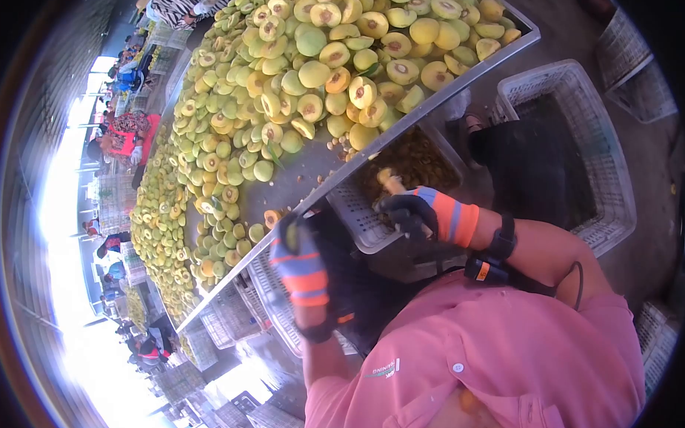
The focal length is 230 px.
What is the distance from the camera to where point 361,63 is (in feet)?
1.154

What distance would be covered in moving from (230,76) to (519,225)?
0.715m

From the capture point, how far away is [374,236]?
71.7cm

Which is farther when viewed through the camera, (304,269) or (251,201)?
(251,201)

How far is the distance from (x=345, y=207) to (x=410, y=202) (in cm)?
37.7

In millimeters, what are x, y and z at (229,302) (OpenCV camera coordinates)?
(-695, 535, 1195)

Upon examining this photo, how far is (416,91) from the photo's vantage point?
35.8 centimetres

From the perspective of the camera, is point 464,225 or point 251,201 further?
point 251,201

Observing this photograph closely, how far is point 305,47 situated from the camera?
0.331 m

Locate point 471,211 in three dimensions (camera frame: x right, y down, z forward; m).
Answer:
(0.180, -0.005, 0.282)

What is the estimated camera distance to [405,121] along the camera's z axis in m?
0.368

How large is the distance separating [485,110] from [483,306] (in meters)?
0.760

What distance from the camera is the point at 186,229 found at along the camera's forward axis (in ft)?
3.096

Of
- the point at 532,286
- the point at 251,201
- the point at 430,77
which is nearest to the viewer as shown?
the point at 532,286

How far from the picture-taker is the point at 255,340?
1420 millimetres

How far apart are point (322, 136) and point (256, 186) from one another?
0.259m

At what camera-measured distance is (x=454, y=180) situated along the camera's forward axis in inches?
28.11

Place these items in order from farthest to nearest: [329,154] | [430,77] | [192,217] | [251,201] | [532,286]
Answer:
1. [192,217]
2. [251,201]
3. [329,154]
4. [430,77]
5. [532,286]

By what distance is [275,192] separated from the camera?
59.4cm

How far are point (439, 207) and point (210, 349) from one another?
9.145ft

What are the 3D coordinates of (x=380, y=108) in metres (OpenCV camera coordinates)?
(0.067, -0.191, 0.378)

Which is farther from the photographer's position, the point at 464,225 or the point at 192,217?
the point at 192,217

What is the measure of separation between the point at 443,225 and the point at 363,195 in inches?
21.71
